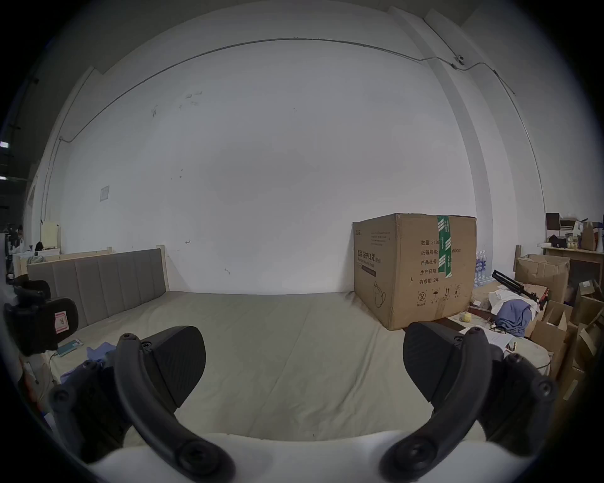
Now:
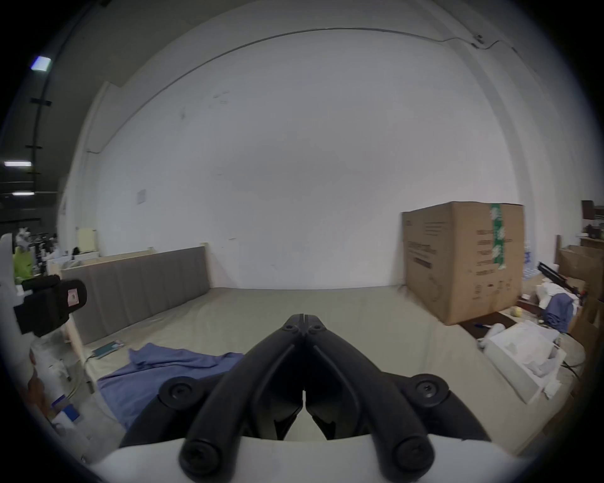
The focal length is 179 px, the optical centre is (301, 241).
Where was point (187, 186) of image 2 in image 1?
[148, 186]
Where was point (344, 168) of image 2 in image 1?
[299, 178]
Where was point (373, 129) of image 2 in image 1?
[332, 141]
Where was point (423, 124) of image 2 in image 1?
[383, 139]
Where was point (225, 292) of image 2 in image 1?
[179, 296]
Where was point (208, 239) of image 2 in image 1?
[164, 241]
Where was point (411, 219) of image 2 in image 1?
[360, 228]
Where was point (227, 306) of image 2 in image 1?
[180, 309]
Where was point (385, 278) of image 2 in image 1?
[335, 285]
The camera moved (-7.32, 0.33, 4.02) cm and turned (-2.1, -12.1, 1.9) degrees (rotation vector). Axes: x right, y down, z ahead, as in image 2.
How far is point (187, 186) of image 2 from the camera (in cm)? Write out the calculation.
Match in image 1: (148, 186)
Lens distortion: too large to triangulate
Depth by eye ≈ 141.6 cm
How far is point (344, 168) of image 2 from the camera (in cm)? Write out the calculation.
Match in image 1: (299, 178)
Lens distortion: small
Corrected for the turn = (299, 178) rotated by (2.1, 12.1, -1.9) degrees = (335, 169)
Disparity in x = 335 - 344 = -9 px, too small to triangulate
Depth by eye ≈ 115.6 cm
